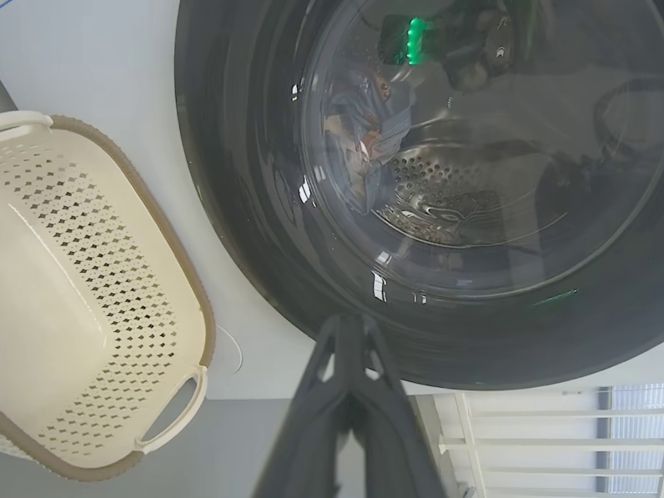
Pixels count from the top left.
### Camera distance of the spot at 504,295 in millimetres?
372 millimeters

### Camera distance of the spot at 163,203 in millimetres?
431 millimeters

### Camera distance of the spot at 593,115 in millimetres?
300 millimeters

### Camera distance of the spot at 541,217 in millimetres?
348 millimeters

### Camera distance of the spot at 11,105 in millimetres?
435 millimeters

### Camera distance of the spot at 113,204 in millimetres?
426 millimeters

